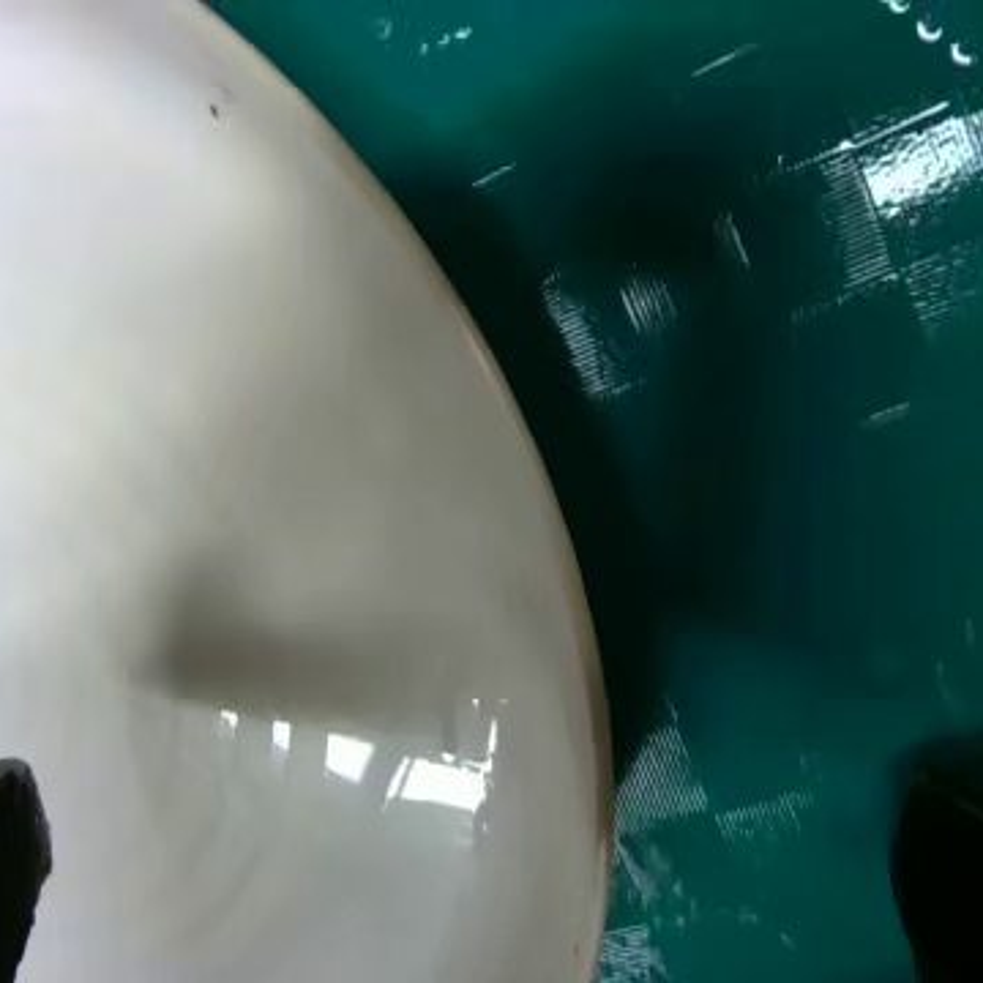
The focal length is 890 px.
Where do I need to move, side to side and up and down, to be pointing at the white plate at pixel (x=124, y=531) in centimetres? A rough figure will do.
left by 4 cm, up by 2 cm
Camera-to-white plate range in centimetres? A rough figure will do.
11 cm
